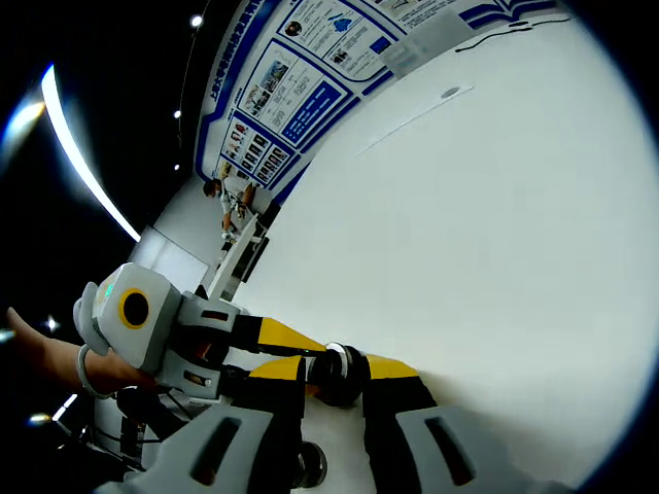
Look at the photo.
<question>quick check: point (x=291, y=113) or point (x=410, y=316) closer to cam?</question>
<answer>point (x=410, y=316)</answer>
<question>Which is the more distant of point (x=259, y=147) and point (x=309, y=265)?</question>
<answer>point (x=259, y=147)</answer>
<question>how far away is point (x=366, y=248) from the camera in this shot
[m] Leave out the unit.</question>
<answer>0.21</answer>
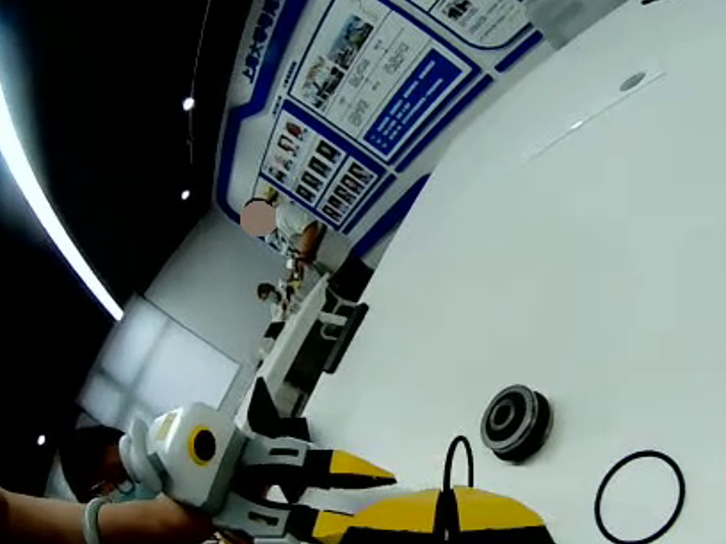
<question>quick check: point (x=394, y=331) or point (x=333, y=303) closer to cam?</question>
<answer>point (x=394, y=331)</answer>
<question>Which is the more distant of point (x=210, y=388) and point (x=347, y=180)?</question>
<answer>point (x=210, y=388)</answer>
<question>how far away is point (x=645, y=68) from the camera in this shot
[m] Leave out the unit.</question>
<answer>0.32</answer>
